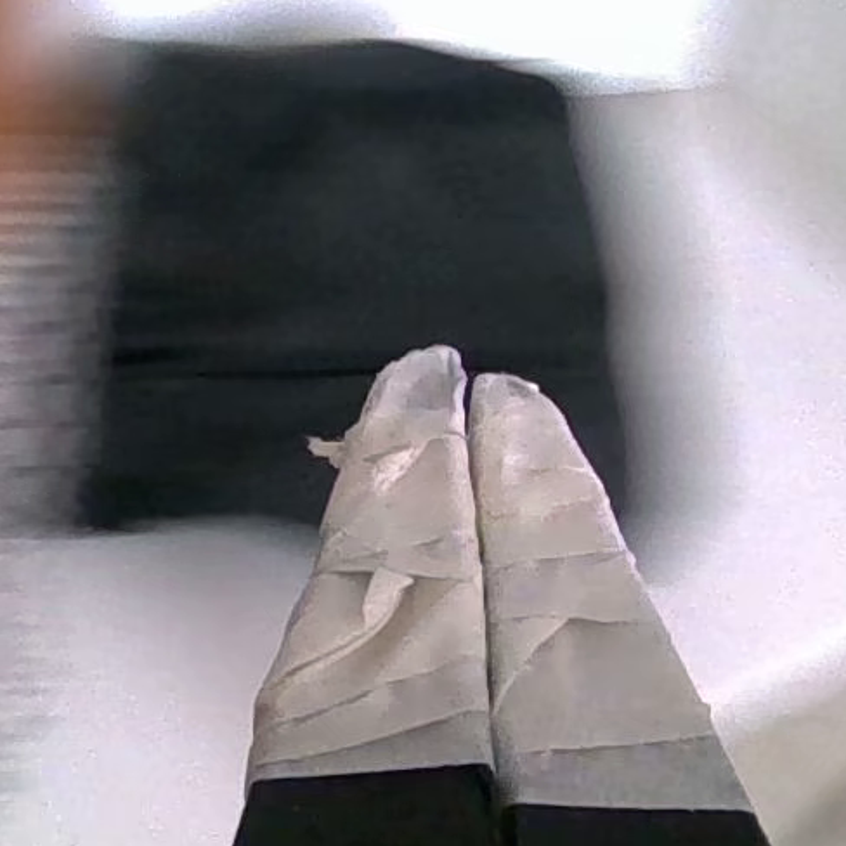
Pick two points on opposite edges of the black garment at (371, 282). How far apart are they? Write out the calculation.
Real size ≈ 25.0 cm
Edge pixels: (114, 289), (605, 276)
Apparent size = √((605 − 114)² + (289 − 276)²) = 491 px
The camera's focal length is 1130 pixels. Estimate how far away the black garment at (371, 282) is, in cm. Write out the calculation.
Depth = focal length × real size / apparent size = 1130 × 25.0 / 491 = 57.5 cm
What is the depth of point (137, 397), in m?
0.48
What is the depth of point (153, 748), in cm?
44.5
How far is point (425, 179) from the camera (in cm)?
59.2
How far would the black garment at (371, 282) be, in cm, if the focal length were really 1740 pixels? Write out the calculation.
Depth = focal length × real size / apparent size = 1740 × 25.0 / 491 = 88.6 cm
